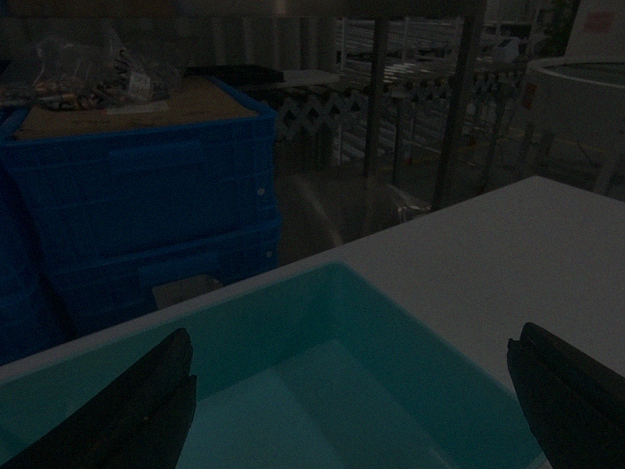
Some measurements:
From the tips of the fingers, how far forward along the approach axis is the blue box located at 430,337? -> 0.157 metres
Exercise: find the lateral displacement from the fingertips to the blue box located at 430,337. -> right 0.078 metres
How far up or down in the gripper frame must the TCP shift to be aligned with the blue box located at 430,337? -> down 0.152 metres
